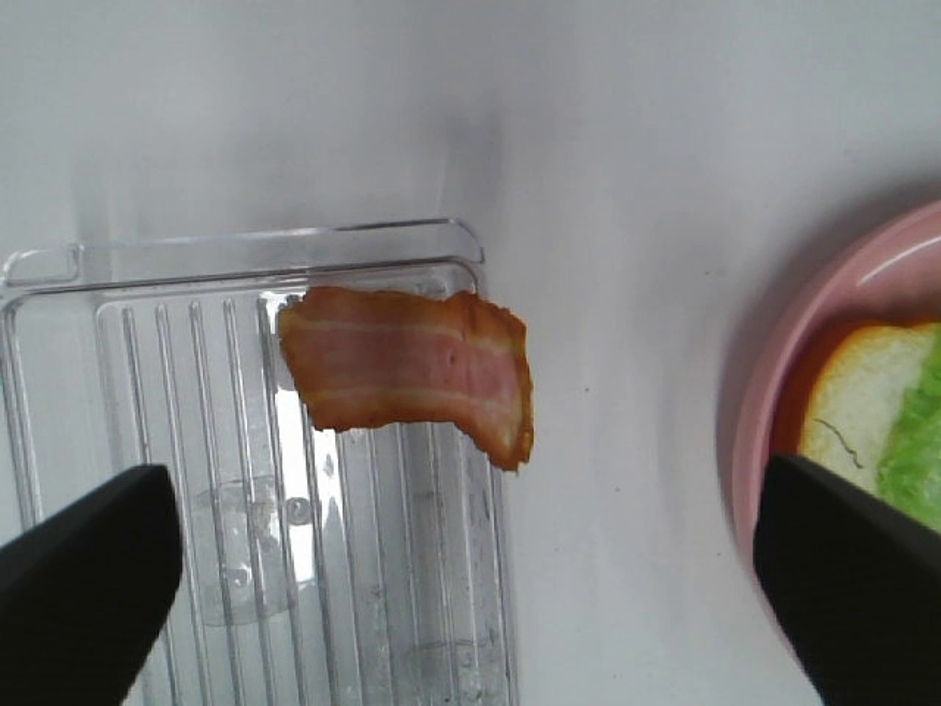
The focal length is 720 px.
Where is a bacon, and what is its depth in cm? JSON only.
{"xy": [377, 359], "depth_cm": 25.0}
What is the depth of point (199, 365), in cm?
25.0
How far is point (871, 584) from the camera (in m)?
0.092
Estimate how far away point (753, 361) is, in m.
0.273
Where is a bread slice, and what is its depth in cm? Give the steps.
Pixel: (854, 400)
Endpoints: (818, 375), (901, 407)
Apparent span = √((901 - 818)² + (407 - 375)²) = 89 px
Real span ≈ 3.1 cm
Depth = focal length × real span / apparent span = 720 × 3.1 / 89 = 25.1 cm
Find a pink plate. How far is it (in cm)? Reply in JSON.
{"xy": [887, 275], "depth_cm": 26.6}
